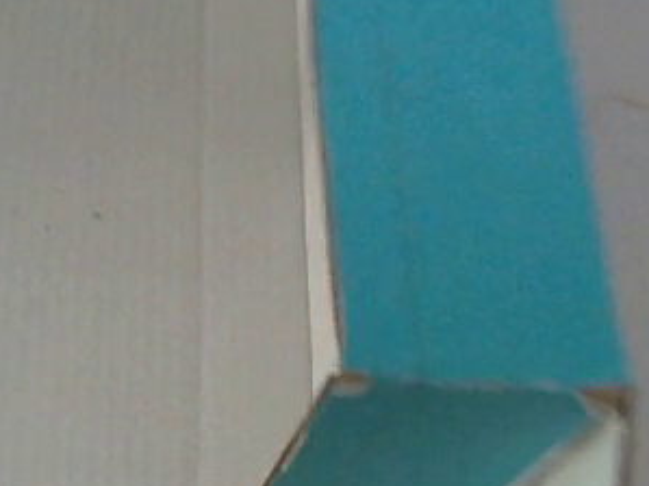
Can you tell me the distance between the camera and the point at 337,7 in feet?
0.259

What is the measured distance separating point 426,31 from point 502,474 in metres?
0.042

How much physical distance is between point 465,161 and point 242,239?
14.2 cm

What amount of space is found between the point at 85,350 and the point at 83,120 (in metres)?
0.063

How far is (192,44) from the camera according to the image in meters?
0.234

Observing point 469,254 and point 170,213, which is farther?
point 170,213

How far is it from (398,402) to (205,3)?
19.4 centimetres

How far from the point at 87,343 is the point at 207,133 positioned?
6.3 cm

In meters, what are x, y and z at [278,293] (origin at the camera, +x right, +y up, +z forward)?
(-0.011, -0.012, 0.207)

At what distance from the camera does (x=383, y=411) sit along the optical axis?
68 millimetres

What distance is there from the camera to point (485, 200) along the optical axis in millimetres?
72

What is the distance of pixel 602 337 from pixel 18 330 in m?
0.162

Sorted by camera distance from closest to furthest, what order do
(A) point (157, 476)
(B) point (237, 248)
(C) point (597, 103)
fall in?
(A) point (157, 476), (B) point (237, 248), (C) point (597, 103)

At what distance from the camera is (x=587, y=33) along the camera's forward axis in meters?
0.243

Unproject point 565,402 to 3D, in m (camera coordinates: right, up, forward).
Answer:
(0.019, -0.013, 0.069)

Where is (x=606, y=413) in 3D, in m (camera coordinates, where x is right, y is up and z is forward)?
(0.023, -0.014, 0.071)

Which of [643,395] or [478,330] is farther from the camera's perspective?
[643,395]

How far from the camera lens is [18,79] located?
0.744 feet

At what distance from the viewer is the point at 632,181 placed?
225mm

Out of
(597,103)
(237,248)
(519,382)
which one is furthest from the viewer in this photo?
(597,103)

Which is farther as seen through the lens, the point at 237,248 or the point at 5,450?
the point at 237,248

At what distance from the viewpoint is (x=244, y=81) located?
23.1 centimetres

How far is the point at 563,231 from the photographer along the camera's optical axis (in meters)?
0.072
